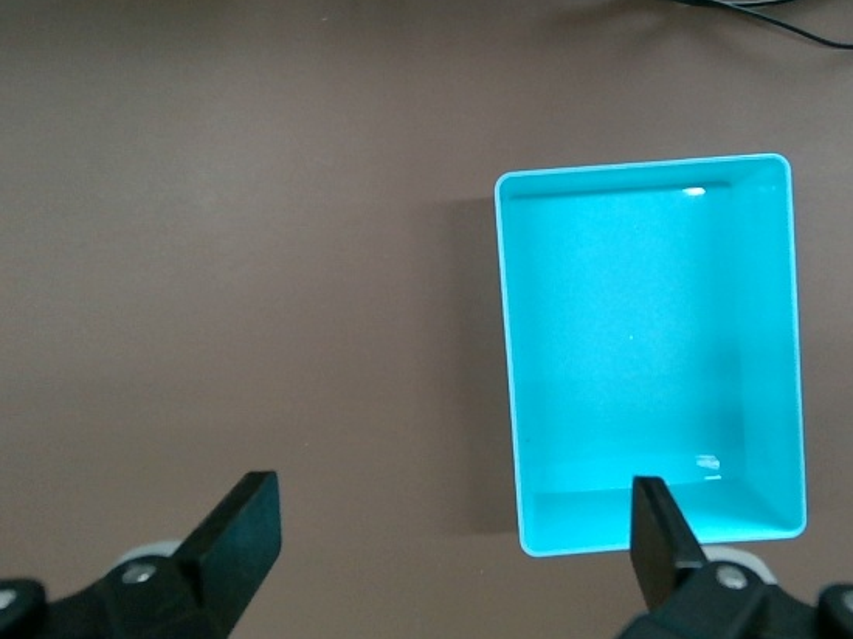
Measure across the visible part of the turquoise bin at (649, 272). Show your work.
Real size: about 26.1 cm
Edge pixels: (507, 365), (798, 344)
Size in the image = sqrt((798 - 507)^2 + (365 - 344)^2) = 292 px
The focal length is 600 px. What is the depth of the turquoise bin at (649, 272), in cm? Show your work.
Distance from the camera = focal length * real size / size in the image = 600 * 26.1 / 292 = 53.6 cm
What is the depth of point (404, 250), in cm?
59.1
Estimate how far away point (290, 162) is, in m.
0.59
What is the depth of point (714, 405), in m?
0.59
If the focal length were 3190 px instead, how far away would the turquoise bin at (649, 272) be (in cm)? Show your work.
Distance from the camera = focal length * real size / size in the image = 3190 * 26.1 / 292 = 285.1 cm
